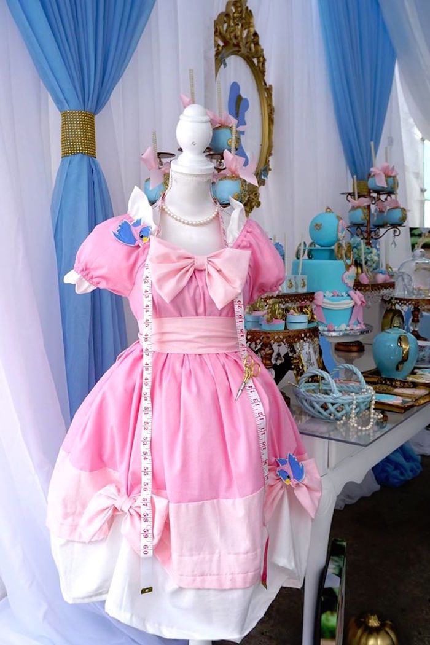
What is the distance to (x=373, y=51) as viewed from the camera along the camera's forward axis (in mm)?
2668

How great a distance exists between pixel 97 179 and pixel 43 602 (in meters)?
0.95

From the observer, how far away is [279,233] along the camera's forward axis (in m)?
2.26

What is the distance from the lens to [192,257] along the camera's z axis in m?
0.95

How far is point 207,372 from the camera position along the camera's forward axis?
0.97 m

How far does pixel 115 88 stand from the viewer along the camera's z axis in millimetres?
1554

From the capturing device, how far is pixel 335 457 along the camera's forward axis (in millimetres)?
1289

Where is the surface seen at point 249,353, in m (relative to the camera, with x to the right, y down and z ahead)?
(0.06, 0.05, 1.04)

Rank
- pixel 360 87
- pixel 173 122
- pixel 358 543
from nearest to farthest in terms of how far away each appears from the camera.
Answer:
1. pixel 173 122
2. pixel 358 543
3. pixel 360 87

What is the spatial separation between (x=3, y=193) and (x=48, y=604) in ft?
2.97

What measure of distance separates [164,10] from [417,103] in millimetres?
1719

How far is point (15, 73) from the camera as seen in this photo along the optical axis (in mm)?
1335

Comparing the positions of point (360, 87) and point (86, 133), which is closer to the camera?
point (86, 133)

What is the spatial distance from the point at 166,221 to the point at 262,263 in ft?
0.59

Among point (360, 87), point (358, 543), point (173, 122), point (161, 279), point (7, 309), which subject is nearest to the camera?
point (161, 279)

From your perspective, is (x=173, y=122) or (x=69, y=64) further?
(x=173, y=122)

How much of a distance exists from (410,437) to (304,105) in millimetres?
1374

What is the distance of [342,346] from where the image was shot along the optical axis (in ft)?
7.38

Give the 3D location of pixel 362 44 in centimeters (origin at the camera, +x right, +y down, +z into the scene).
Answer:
(63, -118, 259)

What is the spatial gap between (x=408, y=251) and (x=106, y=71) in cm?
208

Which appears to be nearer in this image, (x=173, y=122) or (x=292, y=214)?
(x=173, y=122)

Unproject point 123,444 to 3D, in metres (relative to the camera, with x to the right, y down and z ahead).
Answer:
(-0.14, 0.19, 0.95)

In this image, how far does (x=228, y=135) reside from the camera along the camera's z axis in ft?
4.81
